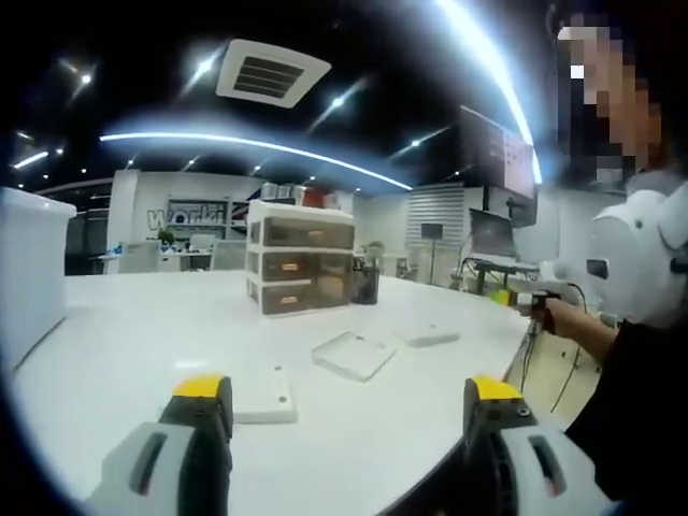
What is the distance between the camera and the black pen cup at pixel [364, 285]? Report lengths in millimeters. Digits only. 631
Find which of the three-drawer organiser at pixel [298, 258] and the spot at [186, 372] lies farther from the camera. three-drawer organiser at pixel [298, 258]
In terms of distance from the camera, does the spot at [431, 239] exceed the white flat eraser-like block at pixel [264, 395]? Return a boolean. True
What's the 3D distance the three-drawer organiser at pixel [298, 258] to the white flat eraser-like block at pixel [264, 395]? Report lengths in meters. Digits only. 0.321
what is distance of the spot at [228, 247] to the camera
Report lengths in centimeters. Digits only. 193.8
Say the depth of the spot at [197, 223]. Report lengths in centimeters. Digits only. 412.2
